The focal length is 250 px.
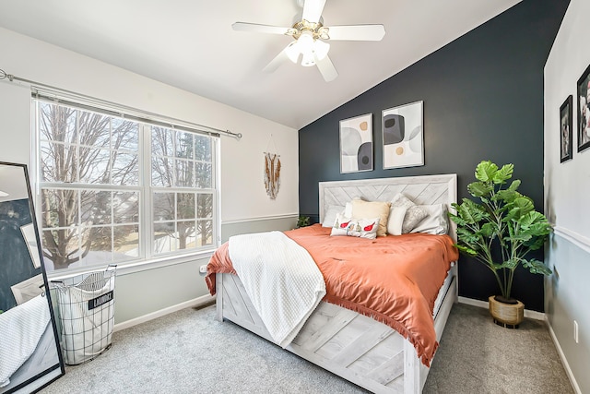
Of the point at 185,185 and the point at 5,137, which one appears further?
the point at 185,185

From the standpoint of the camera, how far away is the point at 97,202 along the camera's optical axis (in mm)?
2336

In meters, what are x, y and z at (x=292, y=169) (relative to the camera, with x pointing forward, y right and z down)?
(4.43, -0.04, -0.49)

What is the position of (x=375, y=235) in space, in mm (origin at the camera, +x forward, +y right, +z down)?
(2730, 879, 422)

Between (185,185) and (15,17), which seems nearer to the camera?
(15,17)

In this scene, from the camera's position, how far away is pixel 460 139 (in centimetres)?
296

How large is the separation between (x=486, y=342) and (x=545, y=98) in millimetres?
2361

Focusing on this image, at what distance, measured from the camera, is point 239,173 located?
11.5 ft

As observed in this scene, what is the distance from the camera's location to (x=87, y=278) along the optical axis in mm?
2090

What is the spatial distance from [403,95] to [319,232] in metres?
2.15

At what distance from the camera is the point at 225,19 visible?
2139 millimetres

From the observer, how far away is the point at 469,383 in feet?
5.32

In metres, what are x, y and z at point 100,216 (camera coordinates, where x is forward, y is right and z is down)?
(2.35, -1.83, 0.18)

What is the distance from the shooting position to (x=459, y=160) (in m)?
2.96

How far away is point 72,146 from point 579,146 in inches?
149

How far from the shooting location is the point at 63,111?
7.13ft

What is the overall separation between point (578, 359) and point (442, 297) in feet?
2.57

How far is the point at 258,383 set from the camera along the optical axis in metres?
1.64

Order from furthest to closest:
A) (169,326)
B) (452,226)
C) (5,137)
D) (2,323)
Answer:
(452,226), (169,326), (5,137), (2,323)

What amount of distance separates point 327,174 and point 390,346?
3001mm

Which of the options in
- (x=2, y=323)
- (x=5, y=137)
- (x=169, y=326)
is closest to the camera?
(x=2, y=323)

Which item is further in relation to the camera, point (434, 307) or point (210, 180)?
point (210, 180)

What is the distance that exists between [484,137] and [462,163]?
0.35 meters
